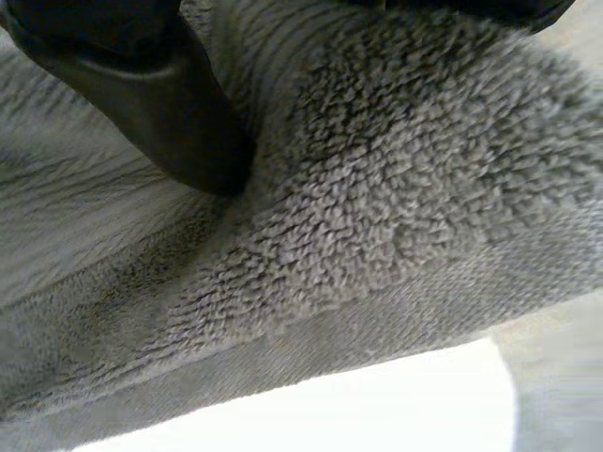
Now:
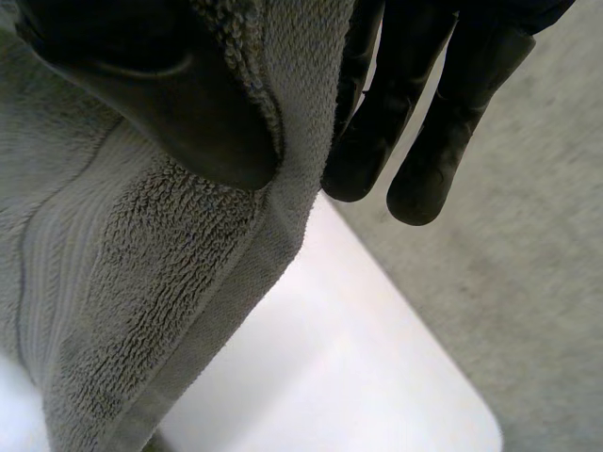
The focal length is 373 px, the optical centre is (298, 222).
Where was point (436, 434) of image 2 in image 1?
[466, 404]
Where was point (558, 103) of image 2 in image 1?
out of view
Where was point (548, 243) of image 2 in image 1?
out of view
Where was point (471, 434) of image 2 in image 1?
[493, 404]
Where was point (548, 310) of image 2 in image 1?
out of view
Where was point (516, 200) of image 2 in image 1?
out of view
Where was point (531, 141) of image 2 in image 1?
out of view
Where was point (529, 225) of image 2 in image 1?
out of view
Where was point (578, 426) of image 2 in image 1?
out of view
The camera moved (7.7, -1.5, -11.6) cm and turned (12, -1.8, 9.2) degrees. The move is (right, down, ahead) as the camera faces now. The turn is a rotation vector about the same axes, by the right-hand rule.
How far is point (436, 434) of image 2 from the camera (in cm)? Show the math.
Match in image 1: (466, 404)
Lens distortion: small
With the camera's turn undone = (466, 404) rotated by (-12, 1.8, -9.2) degrees = (542, 481)
Disparity in x = 542 - 436 = 106 px
Pixels from centre = 542 - 298 = 244 px
Depth = (focal length * move right - pixels from centre * move ahead) / disparity = (373 * 7.7 - 244 * (-11.6)) / 106 = (2872.1 - (-2830.4)) / 106 = 5702.5 / 106 = 53.8 cm
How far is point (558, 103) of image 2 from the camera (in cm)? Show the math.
Match in image 1: out of view, so can't triangulate
Depth by eye: about 56.4 cm
